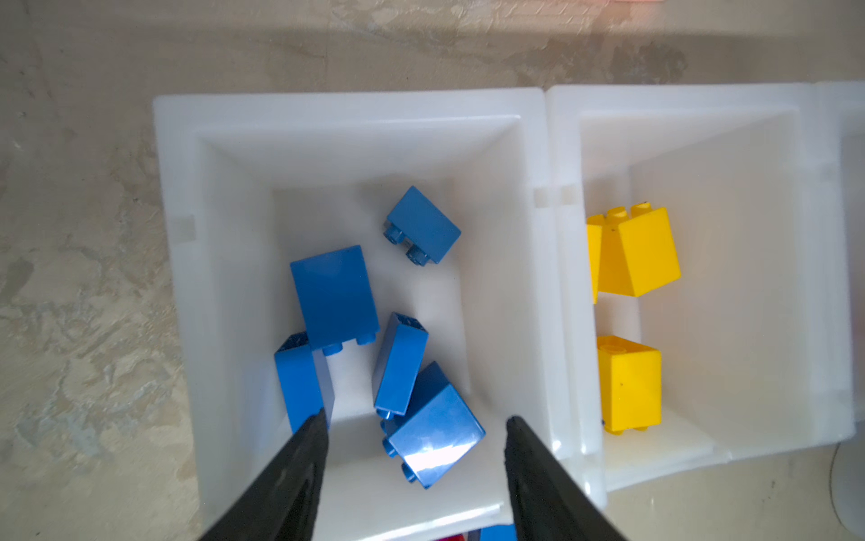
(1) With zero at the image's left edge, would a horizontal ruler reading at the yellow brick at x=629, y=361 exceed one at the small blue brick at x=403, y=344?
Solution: Yes.
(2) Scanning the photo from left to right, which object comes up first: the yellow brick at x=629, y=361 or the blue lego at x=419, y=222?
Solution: The blue lego.
